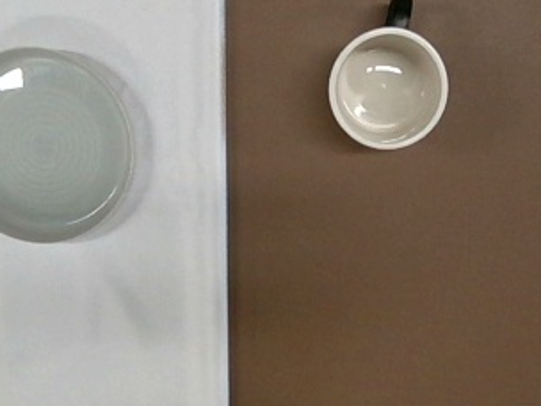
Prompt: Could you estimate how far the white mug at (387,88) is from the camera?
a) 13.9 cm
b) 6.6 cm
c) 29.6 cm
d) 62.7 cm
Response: d) 62.7 cm

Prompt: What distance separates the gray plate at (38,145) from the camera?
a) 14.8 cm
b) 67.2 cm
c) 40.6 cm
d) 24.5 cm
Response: b) 67.2 cm

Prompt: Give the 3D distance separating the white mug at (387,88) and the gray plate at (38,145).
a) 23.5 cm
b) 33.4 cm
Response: b) 33.4 cm

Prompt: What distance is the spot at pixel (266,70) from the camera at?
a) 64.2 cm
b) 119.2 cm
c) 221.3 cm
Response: a) 64.2 cm

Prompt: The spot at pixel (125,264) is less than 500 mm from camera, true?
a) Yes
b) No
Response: b) No

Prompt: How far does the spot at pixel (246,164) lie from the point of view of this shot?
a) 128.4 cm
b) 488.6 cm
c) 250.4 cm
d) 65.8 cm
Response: d) 65.8 cm

